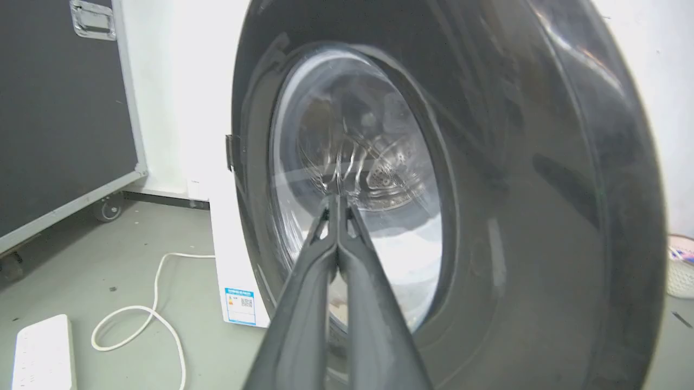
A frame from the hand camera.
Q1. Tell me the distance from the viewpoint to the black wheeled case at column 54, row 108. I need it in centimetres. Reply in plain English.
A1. Close to 72.9 centimetres.

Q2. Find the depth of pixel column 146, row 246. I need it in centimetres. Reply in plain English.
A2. 91.7 centimetres.

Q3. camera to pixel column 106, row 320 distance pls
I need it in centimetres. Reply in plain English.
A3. 63.9 centimetres.

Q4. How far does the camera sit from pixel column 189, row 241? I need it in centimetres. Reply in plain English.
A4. Roughly 96.1 centimetres.

